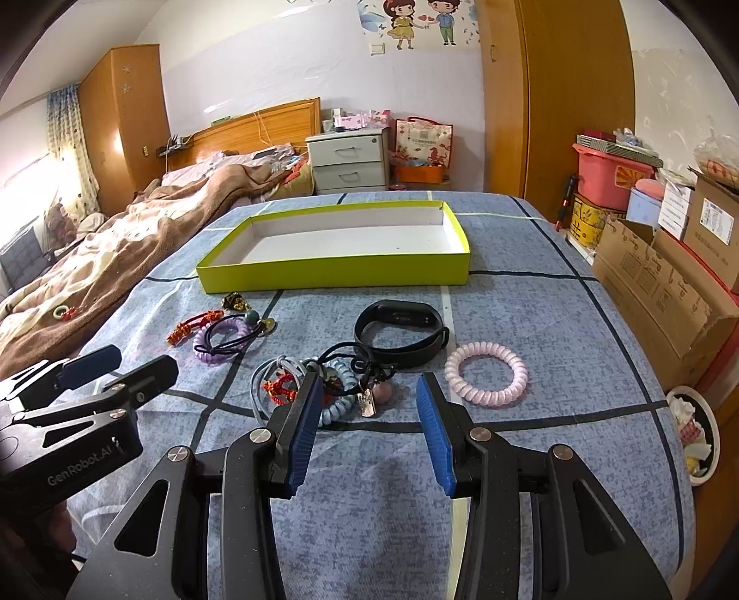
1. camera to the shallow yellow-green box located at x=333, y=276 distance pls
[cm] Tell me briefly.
It's 25.4 cm away.
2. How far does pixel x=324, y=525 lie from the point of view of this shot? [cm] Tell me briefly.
About 10.6 cm from the camera.
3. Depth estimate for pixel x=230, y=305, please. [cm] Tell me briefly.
About 25.0 cm.
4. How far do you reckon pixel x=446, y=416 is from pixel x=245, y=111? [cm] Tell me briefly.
Best guess: 230.0 cm.
